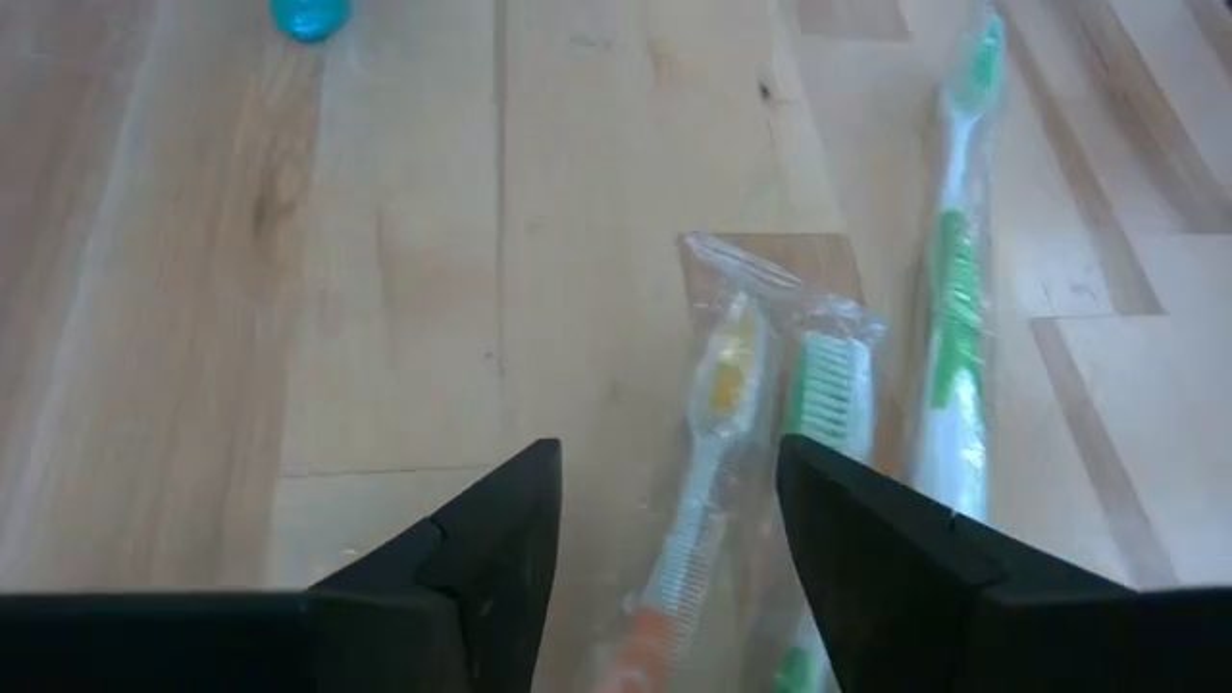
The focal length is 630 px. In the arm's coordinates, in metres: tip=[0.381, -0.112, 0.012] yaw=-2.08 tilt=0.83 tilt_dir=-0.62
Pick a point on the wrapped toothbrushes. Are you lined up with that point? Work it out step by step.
Wrapped toothbrushes: at (717, 462)
Spot straight below the gripper: (656, 492)
Offset right in the image ~ 0.014 m
Offset up in the image ~ 0.006 m
Image right, in the arm's axes = (cos(yaw), sin(yaw)) = (cos(-2.08), sin(-2.08)) = (-0.487, -0.873)
Image up, in the arm's axes = (-sin(yaw), cos(yaw)) = (0.873, -0.487)
Move = offset right * image right + offset up * image up = 0.014 * (-0.487, -0.873) + 0.006 * (0.873, -0.487) = (-0.002, -0.015) m
Goal = tip + move = (0.381, -0.112) + (-0.002, -0.015) = (0.379, -0.127) m
Distance to move = sqrt((-0.002)**2 + (-0.015)**2) = 0.015 m
Lined up (within 0.02 m)? 0.015 < 0.02, so yes
